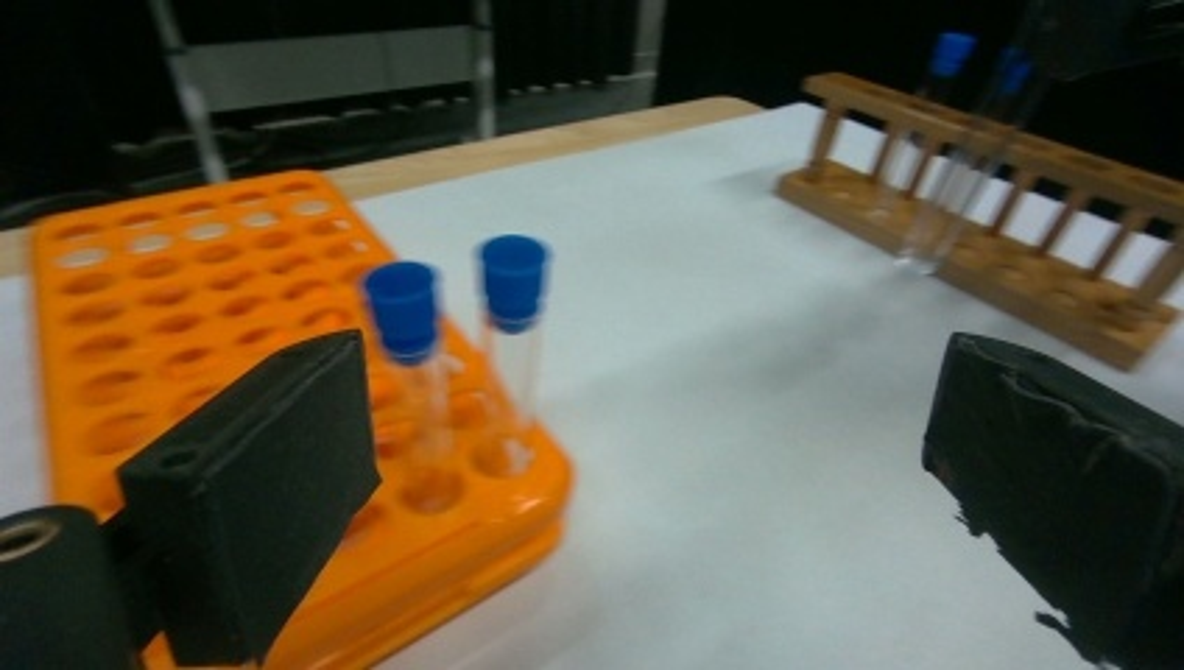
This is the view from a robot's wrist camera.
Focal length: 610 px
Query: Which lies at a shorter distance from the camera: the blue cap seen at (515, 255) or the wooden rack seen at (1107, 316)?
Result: blue cap
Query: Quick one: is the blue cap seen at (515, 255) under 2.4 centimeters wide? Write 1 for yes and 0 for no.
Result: 1
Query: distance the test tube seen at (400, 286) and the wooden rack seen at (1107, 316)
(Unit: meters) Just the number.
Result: 0.39
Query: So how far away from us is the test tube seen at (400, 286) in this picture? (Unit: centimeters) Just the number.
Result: 13
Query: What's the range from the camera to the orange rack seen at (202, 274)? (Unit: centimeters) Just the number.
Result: 24
